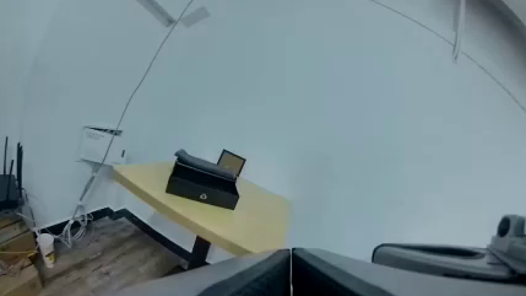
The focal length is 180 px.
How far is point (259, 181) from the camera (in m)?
1.04
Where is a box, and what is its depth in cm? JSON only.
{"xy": [194, 184], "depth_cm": 53.4}
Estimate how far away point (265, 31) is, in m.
1.01
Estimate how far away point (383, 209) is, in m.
1.00
